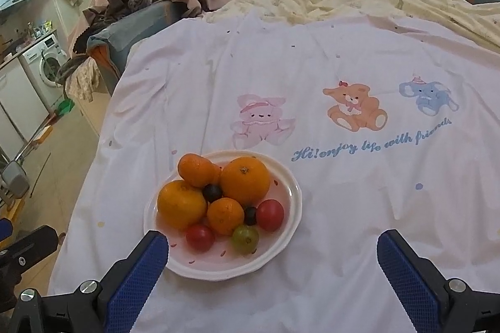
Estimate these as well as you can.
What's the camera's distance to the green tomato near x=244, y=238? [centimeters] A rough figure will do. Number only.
26
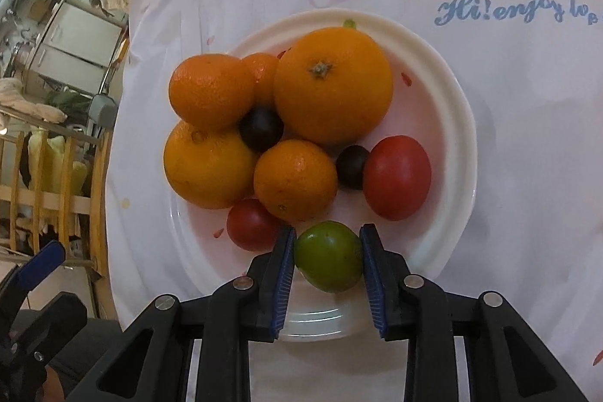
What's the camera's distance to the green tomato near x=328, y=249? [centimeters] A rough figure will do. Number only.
11
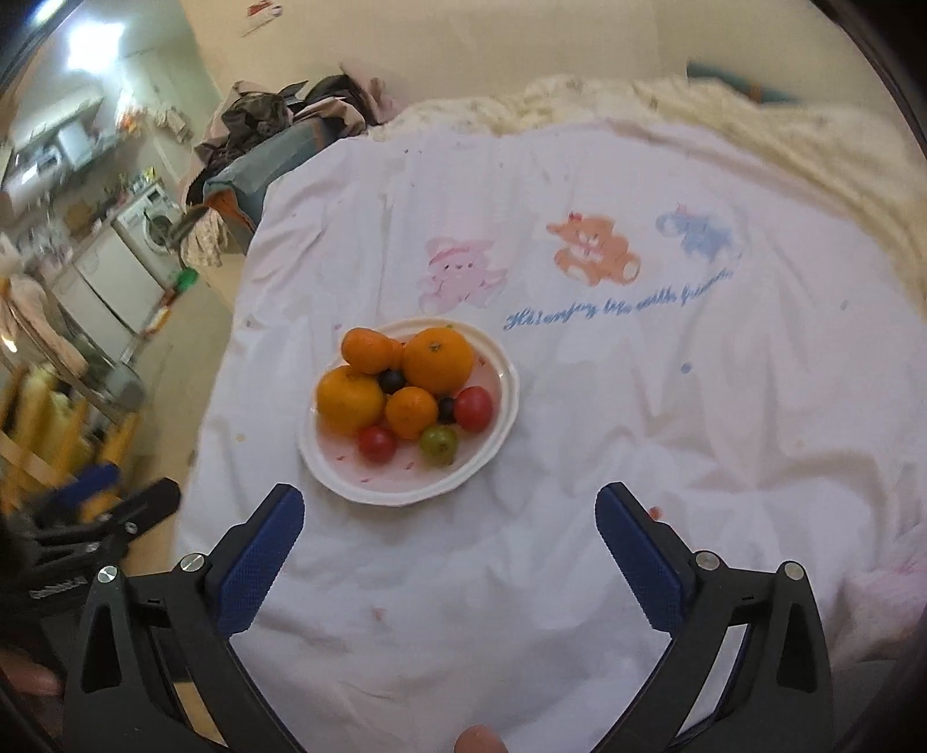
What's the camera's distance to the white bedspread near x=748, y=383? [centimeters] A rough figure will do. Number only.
23
